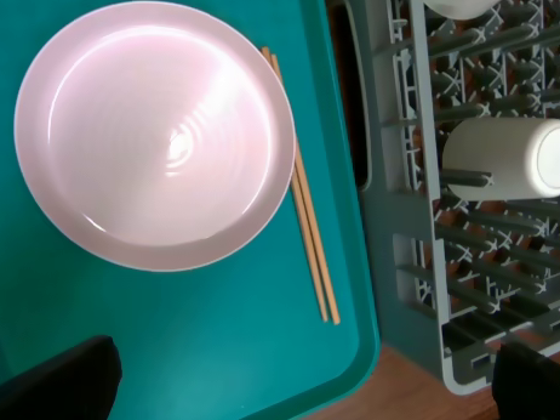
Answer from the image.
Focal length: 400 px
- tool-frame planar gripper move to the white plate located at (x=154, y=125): Left by 112 millimetres; up by 6 millimetres
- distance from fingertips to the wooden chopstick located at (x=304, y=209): 247 millimetres
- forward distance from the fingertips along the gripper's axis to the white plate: 216 millimetres
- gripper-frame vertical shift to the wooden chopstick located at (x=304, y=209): Down by 70 millimetres
